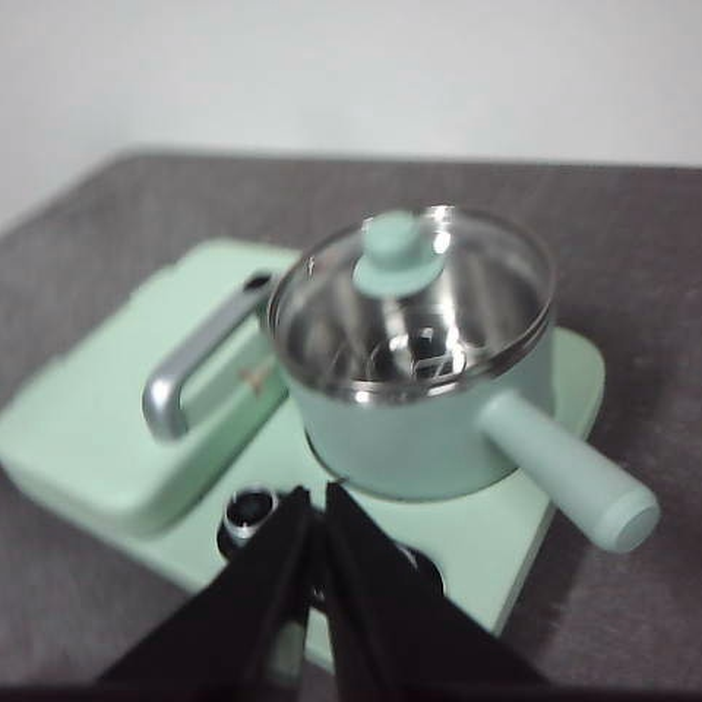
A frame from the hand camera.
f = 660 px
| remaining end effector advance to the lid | 28.7 cm |
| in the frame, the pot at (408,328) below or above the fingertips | above |
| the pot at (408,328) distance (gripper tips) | 30.7 cm |
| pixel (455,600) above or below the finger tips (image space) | below |
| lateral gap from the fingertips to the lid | 7.6 cm to the right |
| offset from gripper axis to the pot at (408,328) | 6.0 cm to the right, 6.8 cm down |
